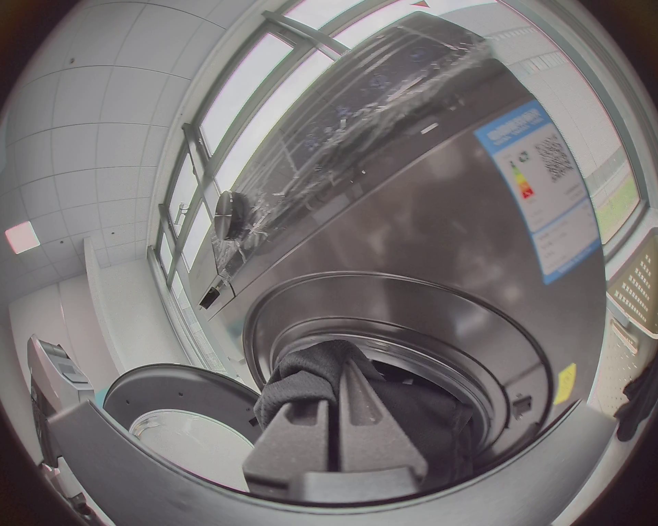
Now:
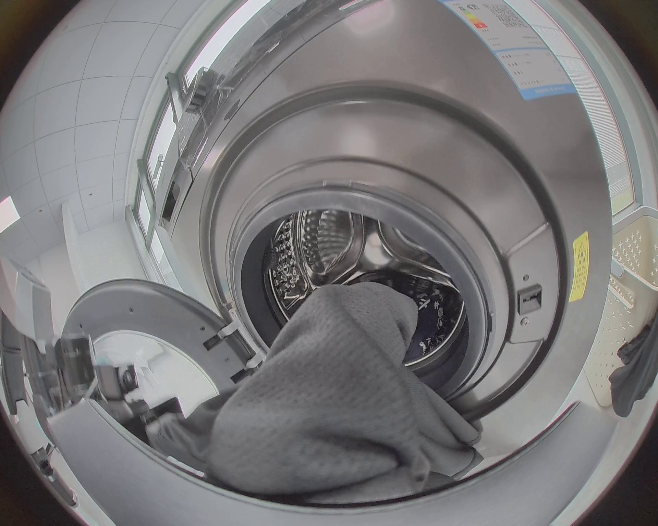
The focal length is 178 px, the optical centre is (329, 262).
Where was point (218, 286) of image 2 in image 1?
[259, 372]
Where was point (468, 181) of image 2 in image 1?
[474, 341]
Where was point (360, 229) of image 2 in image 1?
hidden
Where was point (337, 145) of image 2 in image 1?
[369, 309]
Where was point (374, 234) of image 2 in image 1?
hidden
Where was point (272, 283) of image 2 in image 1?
hidden
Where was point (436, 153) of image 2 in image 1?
[450, 324]
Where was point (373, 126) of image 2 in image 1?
[399, 301]
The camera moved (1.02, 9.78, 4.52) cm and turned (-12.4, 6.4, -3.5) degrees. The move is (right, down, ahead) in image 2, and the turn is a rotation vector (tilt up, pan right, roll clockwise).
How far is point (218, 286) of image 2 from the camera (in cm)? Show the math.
Match in image 1: (259, 372)
Lens distortion: too large to triangulate
Depth by eye ≈ 27.9 cm
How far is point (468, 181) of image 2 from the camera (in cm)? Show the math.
Match in image 1: (474, 341)
Lens distortion: too large to triangulate
Depth by eye ≈ 9.2 cm
